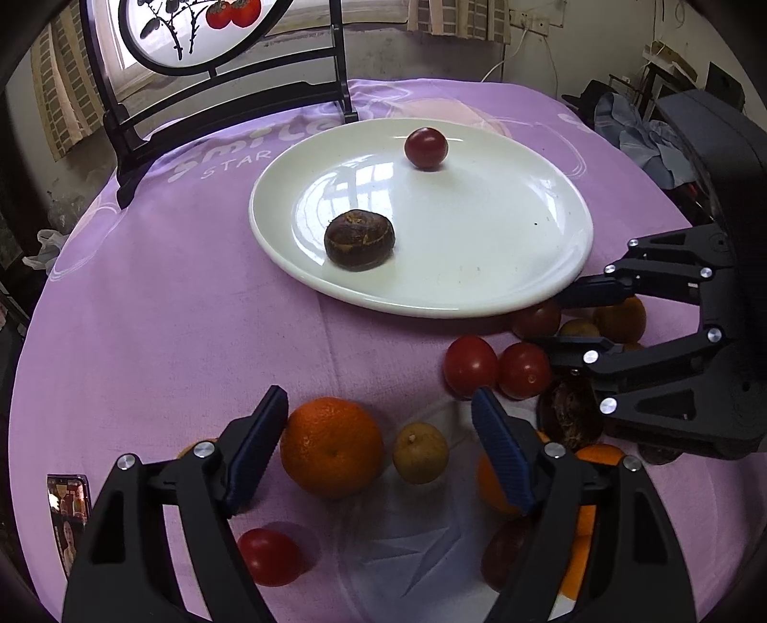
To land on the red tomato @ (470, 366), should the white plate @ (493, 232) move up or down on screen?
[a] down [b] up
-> a
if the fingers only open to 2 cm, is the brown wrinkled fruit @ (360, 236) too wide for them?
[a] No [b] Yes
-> b
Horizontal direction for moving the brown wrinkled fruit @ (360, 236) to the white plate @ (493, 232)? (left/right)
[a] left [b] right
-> b
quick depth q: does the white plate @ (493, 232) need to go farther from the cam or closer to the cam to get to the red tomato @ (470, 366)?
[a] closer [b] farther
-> a
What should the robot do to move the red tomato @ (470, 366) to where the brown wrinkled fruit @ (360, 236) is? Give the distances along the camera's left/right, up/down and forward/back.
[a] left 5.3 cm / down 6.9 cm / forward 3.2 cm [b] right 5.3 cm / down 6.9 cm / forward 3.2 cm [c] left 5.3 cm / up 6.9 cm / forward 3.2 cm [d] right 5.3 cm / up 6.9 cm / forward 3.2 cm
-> c
